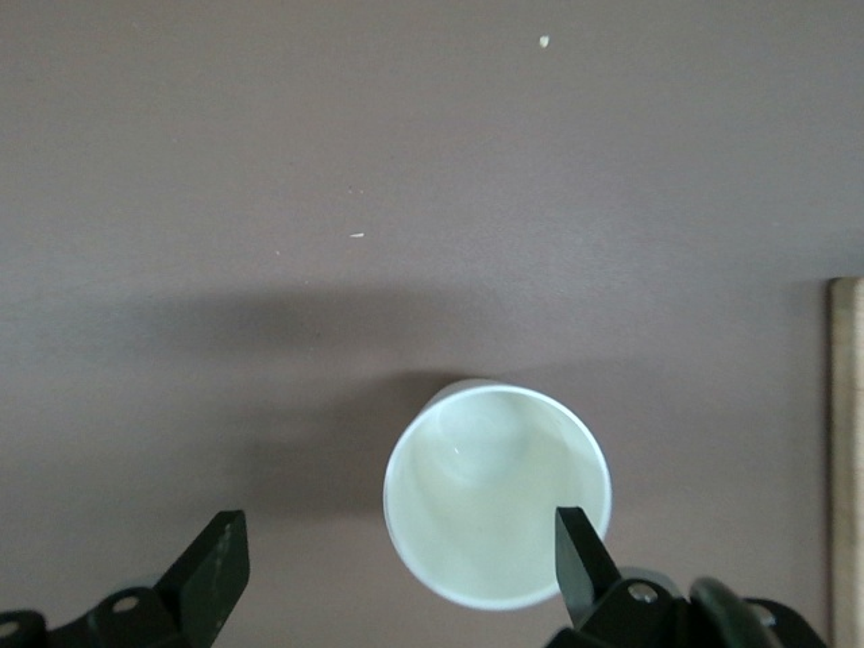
1. how far the wooden cutting board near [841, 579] from gripper fingers
Roughly is fine.
23 cm
2. What is the depth gap between the gripper fingertips and the cup, along the approach direction only? Roughly is fine.
9 cm
3. Sideways, where's the cup compared to the fingertips? Roughly is fine.
4 cm to the right
